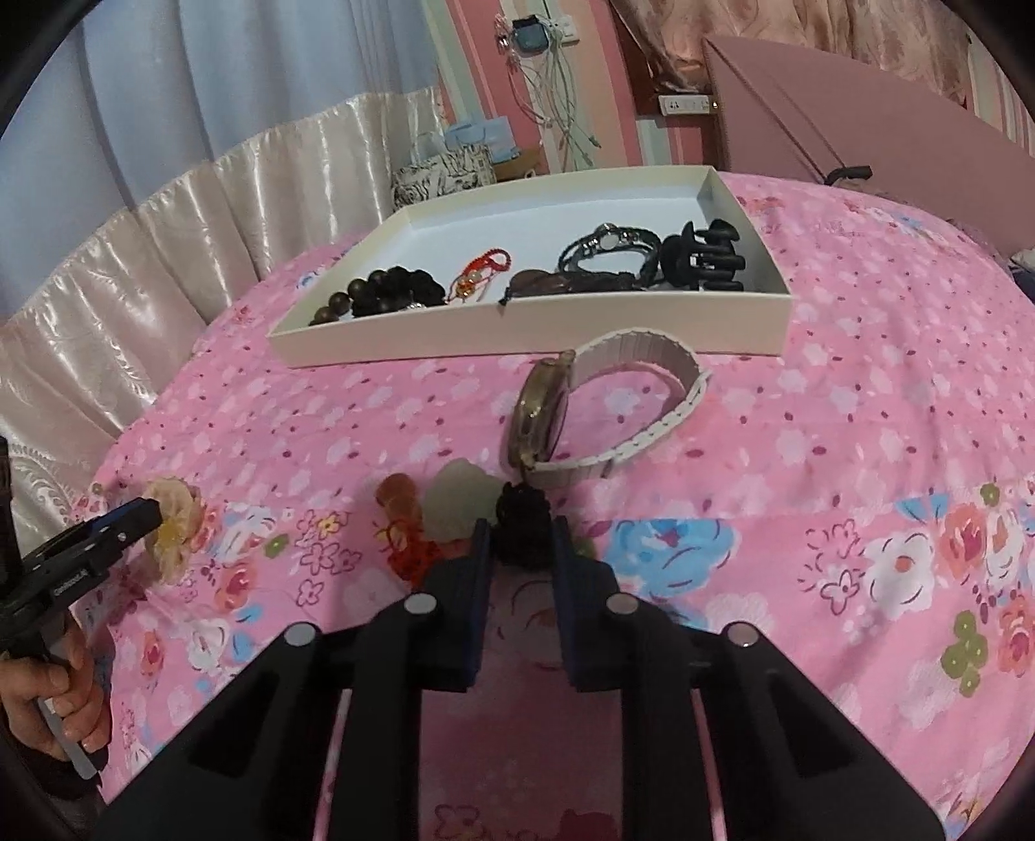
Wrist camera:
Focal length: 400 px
Q1. Estimate the camera-relative 3D coordinates of the watch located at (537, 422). Units: millimeters. Axes: x forward, y left, z up.
A1. (127, -6, 1)

